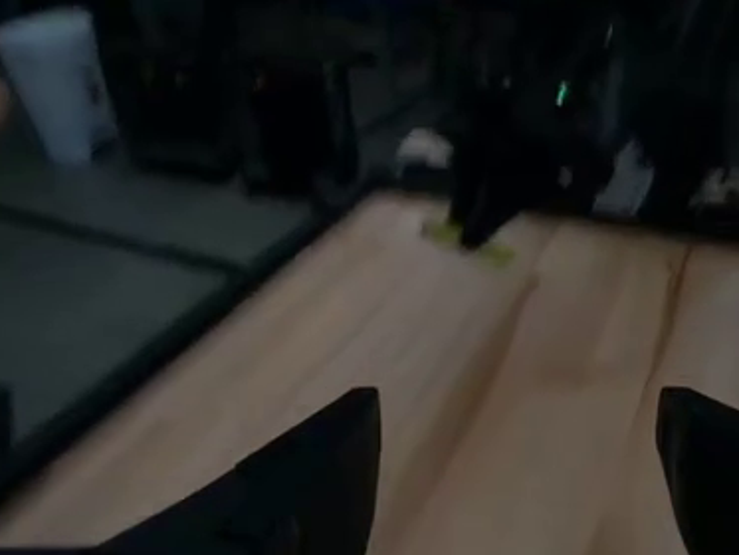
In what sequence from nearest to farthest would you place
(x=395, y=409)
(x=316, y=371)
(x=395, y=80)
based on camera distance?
(x=395, y=409) → (x=316, y=371) → (x=395, y=80)

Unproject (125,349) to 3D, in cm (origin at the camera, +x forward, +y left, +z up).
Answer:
(203.6, 72.4, -22.1)

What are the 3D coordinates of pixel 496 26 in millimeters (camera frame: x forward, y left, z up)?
(441, -88, 172)

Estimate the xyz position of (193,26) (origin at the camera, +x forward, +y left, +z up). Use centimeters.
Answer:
(346.7, 88.0, 127.2)

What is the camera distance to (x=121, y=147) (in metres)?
3.455

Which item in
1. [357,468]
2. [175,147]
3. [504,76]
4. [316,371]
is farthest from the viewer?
[175,147]

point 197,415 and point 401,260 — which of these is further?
point 401,260

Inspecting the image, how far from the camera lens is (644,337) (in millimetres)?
532

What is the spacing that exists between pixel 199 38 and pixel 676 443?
3605 millimetres

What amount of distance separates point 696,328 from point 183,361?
1.501ft

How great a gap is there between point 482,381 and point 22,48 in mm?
3151

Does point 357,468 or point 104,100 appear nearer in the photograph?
point 357,468

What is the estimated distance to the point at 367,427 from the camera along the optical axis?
0.093 metres

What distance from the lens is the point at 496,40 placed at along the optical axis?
0.443 m

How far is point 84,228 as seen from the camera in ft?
9.047

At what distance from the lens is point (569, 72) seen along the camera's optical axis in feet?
1.491

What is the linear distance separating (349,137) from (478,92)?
2245 millimetres

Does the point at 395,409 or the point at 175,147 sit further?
the point at 175,147

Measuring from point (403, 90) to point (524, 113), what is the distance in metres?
3.178

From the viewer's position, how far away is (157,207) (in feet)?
9.336

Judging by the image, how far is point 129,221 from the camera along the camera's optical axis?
2764mm

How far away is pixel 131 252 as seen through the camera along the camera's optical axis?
2.535 meters

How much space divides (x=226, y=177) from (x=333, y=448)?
3.008m
